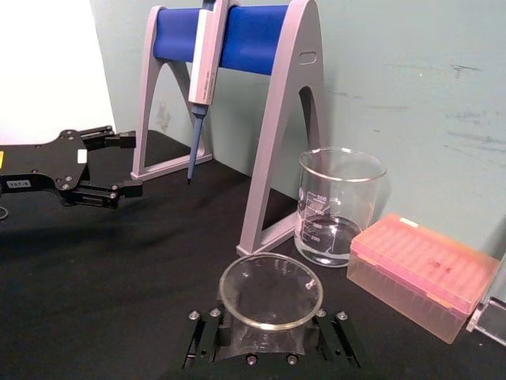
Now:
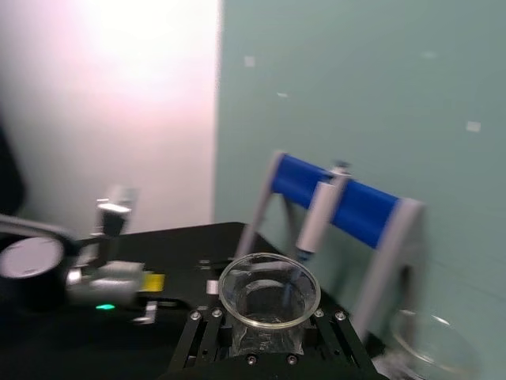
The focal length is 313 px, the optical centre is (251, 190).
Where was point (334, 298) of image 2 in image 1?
[248, 176]
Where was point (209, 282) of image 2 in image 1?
[79, 151]
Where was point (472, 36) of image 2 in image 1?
out of view
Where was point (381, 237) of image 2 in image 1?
[275, 59]
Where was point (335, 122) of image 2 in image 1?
out of view
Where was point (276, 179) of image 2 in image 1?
[157, 42]
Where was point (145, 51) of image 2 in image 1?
out of view
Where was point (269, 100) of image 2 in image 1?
out of view
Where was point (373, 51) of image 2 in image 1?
out of view
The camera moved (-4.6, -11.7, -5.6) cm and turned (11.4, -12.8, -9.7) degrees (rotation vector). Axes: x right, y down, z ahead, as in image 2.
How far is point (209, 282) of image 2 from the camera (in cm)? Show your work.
Match in image 1: (79, 151)
Lens distortion: small
With the camera's turn undone = (79, 151) rotated by (-11.4, 12.8, 9.7) degrees = (166, 194)
Disparity in y = 194 - 282 = -88 px
Pixels from centre = 194 - 190 = 4 px
Depth = (focal length × move down - pixels from centre × move ahead) / disparity = (313 × (-11.7) - 4 × (-5.6)) / (-88) = (-3662.1 - (-22.4)) / (-88) = -3639.7 / (-88) = 41.4 cm
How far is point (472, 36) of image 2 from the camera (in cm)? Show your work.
Match in image 1: out of view, so can't triangulate
Depth by eye ≈ 36.9 cm
